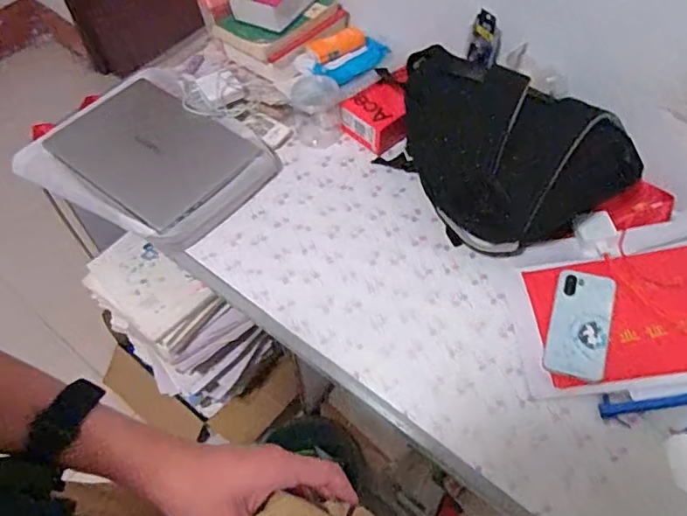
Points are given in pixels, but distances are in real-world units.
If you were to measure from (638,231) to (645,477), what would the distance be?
393 millimetres

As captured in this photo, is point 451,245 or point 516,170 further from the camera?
point 451,245

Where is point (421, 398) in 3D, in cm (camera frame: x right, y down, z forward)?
(11.2, 20.1, 79.9)

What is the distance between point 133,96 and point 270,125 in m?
0.274

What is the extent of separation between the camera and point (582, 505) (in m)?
0.724

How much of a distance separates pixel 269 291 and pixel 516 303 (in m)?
0.387

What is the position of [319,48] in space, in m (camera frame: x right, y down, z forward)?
(-0.049, -0.427, 1.138)

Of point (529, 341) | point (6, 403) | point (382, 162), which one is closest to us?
point (6, 403)

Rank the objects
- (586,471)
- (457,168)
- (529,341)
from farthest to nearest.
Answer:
(457,168), (529,341), (586,471)

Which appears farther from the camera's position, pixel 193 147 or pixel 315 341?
pixel 193 147

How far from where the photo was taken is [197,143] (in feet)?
3.524

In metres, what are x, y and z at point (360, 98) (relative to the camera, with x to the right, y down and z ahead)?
(0.032, -0.299, 1.047)

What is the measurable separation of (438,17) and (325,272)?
1.954ft

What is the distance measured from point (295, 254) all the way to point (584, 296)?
0.453m

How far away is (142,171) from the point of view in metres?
1.070

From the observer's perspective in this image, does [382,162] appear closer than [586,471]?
No

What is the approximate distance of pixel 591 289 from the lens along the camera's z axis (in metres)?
0.838

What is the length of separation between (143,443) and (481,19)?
874 mm

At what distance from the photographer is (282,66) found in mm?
1141

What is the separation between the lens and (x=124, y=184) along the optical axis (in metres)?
1.065

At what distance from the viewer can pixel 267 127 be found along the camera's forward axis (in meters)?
1.089

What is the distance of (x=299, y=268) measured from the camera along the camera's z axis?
91.0 centimetres

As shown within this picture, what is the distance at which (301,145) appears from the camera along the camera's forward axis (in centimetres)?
108.5
